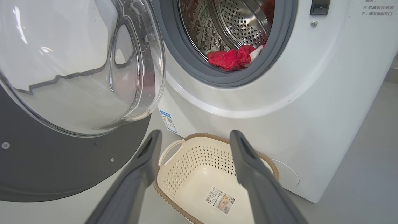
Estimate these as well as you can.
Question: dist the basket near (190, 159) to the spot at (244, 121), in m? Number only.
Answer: 0.240

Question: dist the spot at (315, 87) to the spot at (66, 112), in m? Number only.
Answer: 0.359

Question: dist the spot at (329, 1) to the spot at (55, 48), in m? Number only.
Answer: 0.334

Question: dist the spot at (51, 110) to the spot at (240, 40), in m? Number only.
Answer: 0.663

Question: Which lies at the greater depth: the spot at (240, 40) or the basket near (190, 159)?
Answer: spot at (240, 40)

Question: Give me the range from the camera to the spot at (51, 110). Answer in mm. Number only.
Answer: 193

